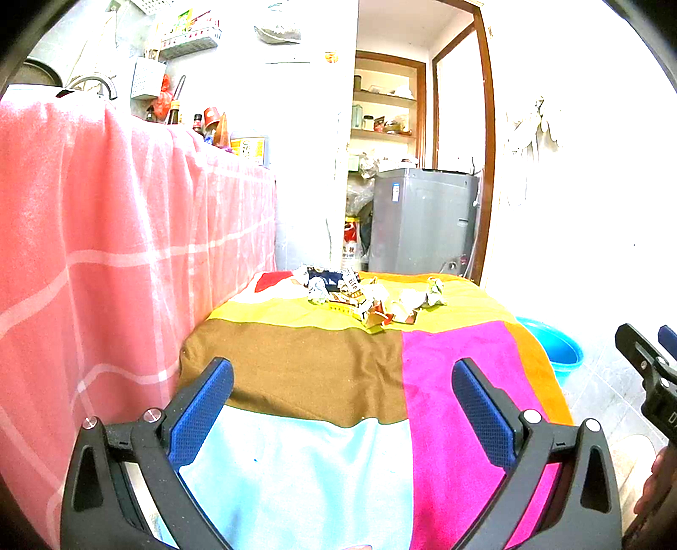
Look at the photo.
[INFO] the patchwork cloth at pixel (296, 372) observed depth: 25 centimetres
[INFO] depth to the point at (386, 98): 183 centimetres
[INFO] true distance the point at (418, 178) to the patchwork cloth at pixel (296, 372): 127 centimetres
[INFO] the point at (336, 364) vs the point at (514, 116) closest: The point at (336, 364)
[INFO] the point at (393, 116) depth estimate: 194 centimetres
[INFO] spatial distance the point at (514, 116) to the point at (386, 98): 147 centimetres
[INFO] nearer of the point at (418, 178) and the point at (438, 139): The point at (418, 178)
